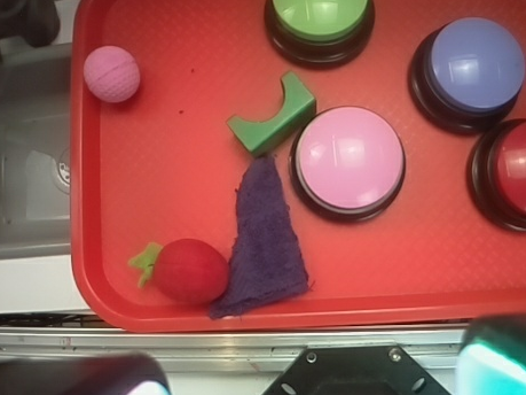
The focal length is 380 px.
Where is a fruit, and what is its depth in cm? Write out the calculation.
Pixel: (189, 270)
Edges: (179, 240), (179, 302)
Apparent size = 302 − 240 = 62 px
Physical size ≈ 4.1 cm
Depth = focal length × physical size ÷ apparent size = 380 × 4.1 ÷ 62 = 25.1 cm
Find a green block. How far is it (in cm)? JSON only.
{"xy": [277, 130], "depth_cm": 25.6}
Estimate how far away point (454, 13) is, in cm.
29.1
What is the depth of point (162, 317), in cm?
26.9
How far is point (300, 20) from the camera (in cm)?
26.1
